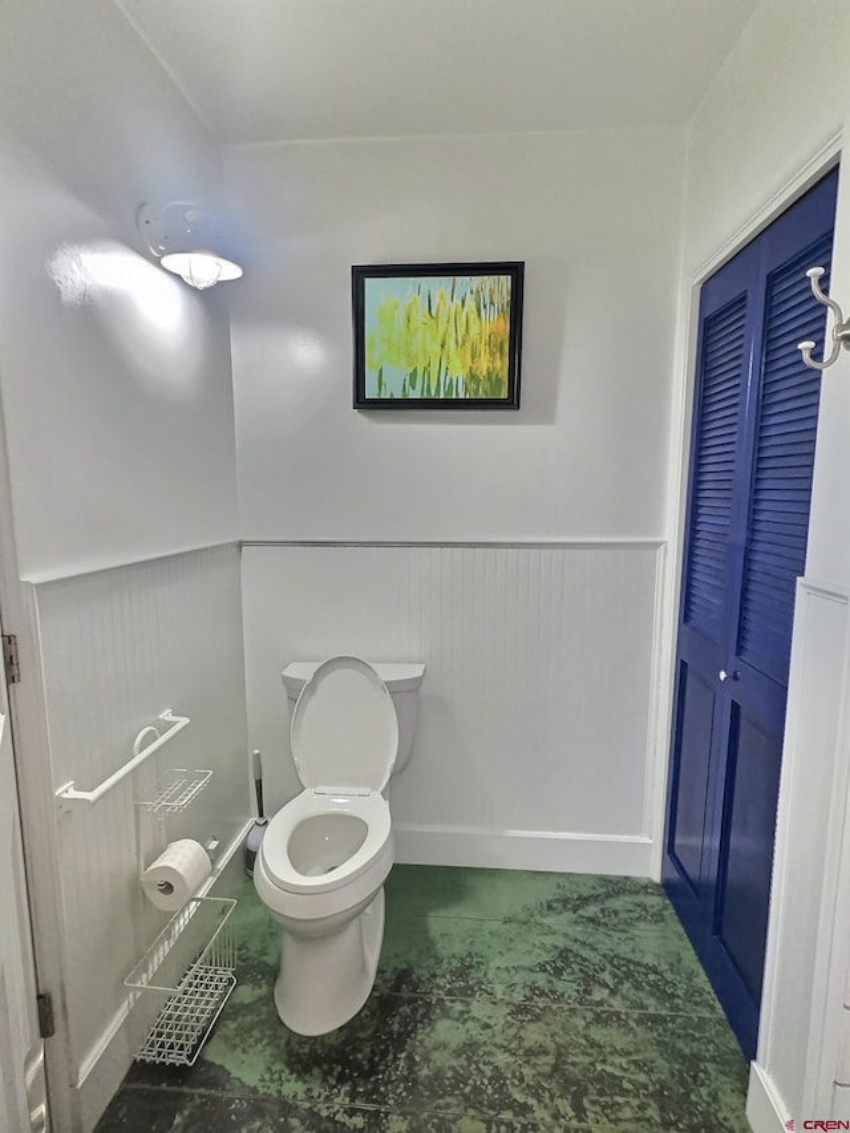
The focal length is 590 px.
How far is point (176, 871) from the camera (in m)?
1.482
